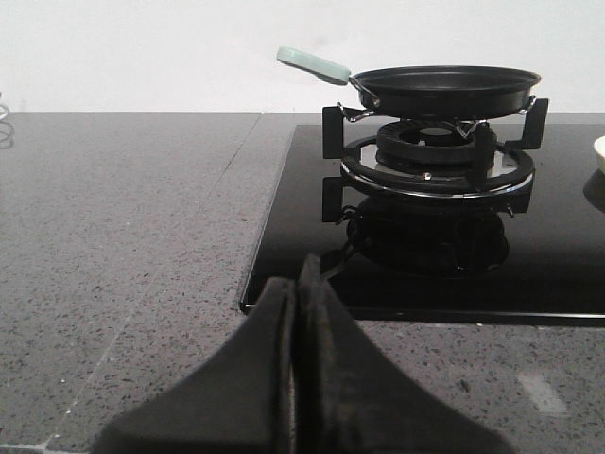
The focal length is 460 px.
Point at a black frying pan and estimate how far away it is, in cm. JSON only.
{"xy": [414, 92], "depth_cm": 36.8}
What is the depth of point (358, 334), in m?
0.090
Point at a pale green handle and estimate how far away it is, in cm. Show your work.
Location: (326, 70)
Endpoints: (277, 52), (348, 78)
Apparent size = √((348 − 277)² + (78 − 52)²) = 76 px
Physical size ≈ 6.2 cm
Distance from the camera = focal length × physical size / apparent size = 460 × 6.2 / 76 = 37.5 cm
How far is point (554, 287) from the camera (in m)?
0.267
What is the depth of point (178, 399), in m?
0.064
